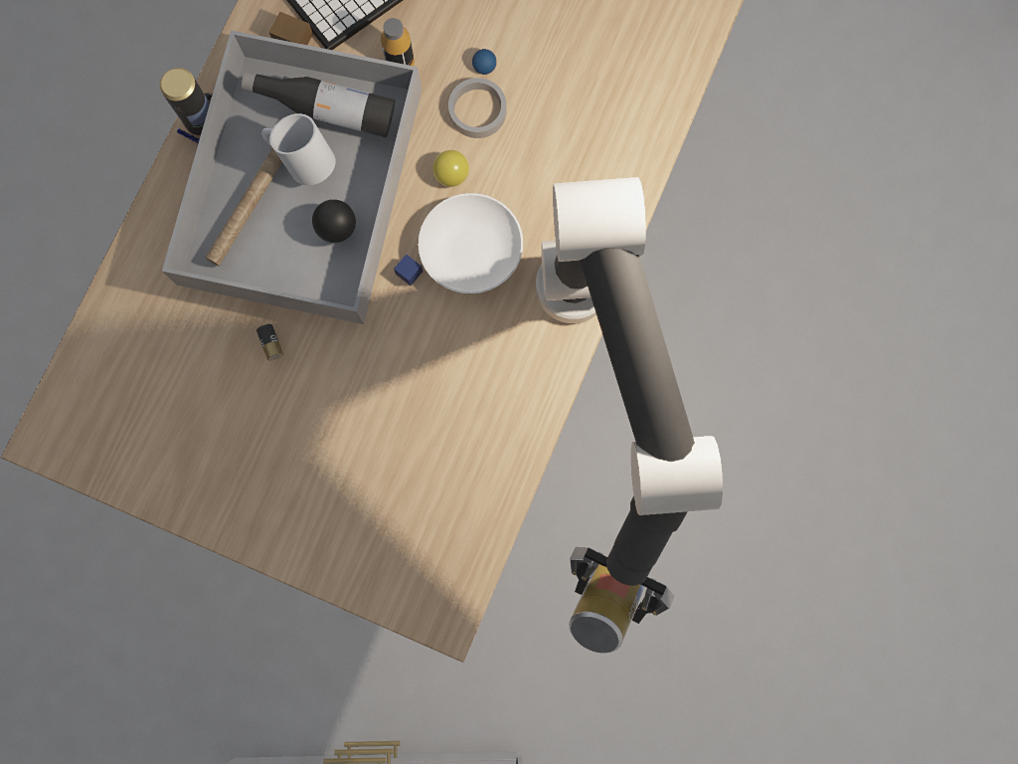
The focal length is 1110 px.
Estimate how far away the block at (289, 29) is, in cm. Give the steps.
True span ~ 6.3 cm
Endpoints: (273, 23), (309, 38)
Span in the image = sqrt((309 - 273)**2 + (38 - 23)**2) = 39 px
Depth = focal length * true span / span in the image = 1110 * 6.3 / 39 = 179.3 cm
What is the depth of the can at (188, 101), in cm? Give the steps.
True span ~ 9.9 cm
Endpoints: (168, 70), (203, 123)
Span in the image = sqrt((203 - 168)**2 + (123 - 70)**2) = 64 px
Depth = focal length * true span / span in the image = 1110 * 9.9 / 64 = 171.7 cm
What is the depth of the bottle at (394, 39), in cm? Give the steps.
True span ~ 7.3 cm
Endpoints: (391, 18), (399, 63)
Span in the image = sqrt((399 - 391)**2 + (63 - 18)**2) = 46 px
Depth = focal length * true span / span in the image = 1110 * 7.3 / 46 = 176.2 cm
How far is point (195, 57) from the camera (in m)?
2.77
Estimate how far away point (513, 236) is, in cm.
172.0
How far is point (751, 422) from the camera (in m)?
2.58
